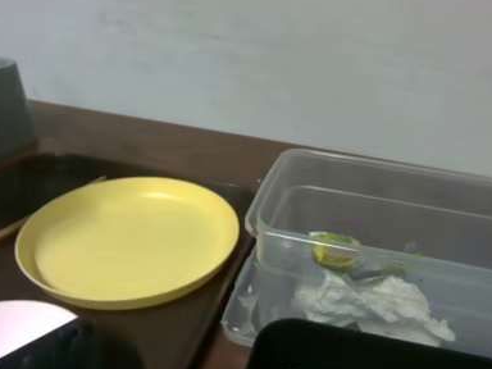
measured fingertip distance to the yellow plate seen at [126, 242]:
324 mm
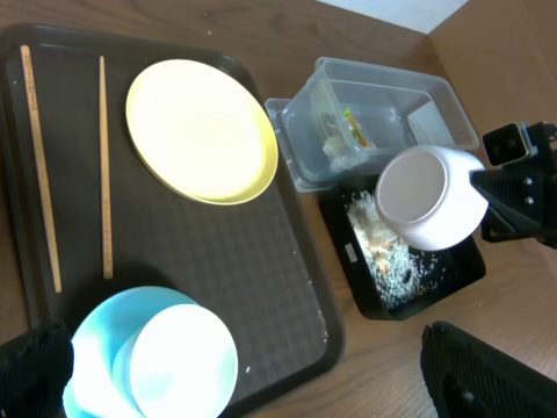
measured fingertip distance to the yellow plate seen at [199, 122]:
372 mm
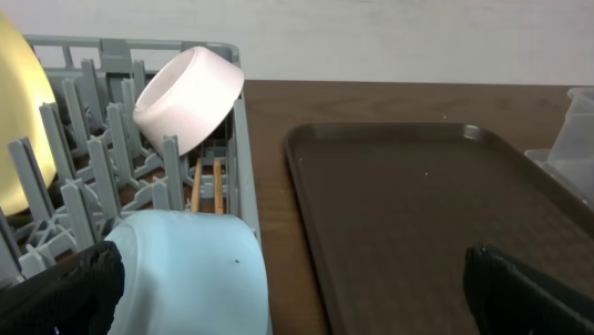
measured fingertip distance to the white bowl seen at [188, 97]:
244 mm
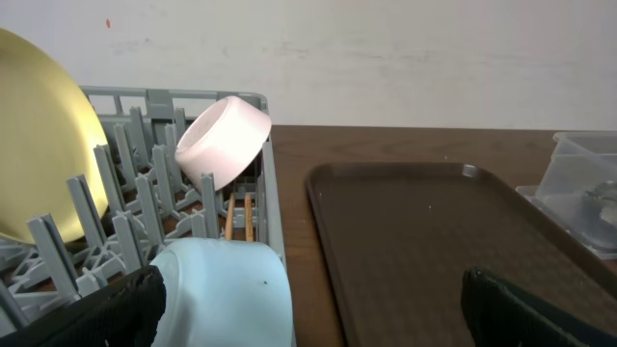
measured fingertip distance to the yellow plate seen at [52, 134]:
333 mm
